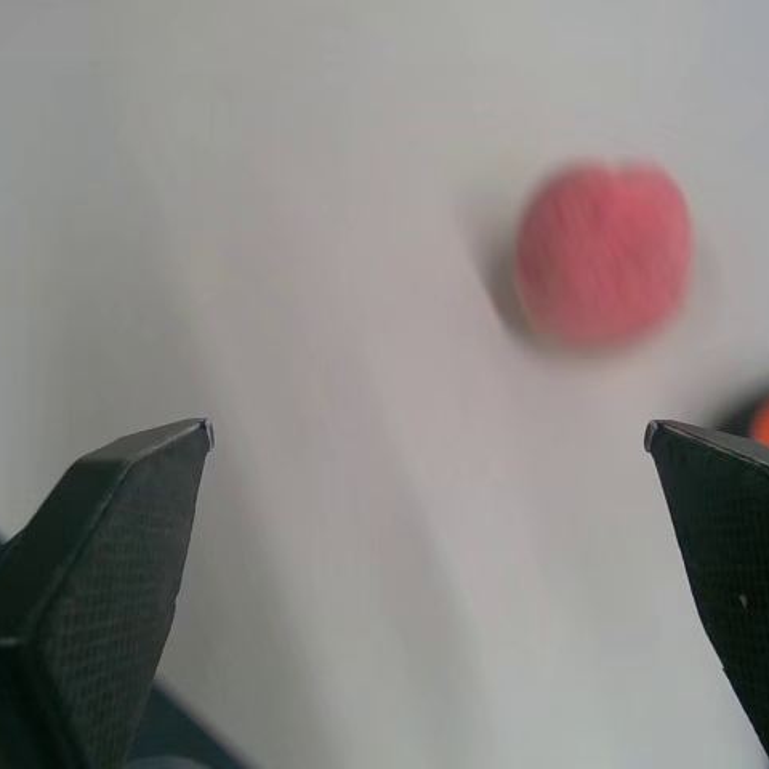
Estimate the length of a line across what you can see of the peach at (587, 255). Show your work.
True size: about 5.6 cm
Opposite edges: (515, 255), (692, 255)
Size in the image = 692 - 515 = 177 px
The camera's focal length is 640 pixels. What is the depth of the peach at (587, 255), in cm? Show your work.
Depth = focal length * true size / size in the image = 640 * 5.6 / 177 = 20.2 cm
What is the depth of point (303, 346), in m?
0.248
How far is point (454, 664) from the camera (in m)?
0.198
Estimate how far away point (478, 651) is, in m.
0.199
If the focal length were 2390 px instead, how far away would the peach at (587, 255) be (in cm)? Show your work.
Depth = focal length * true size / size in the image = 2390 * 5.6 / 177 = 75.6 cm
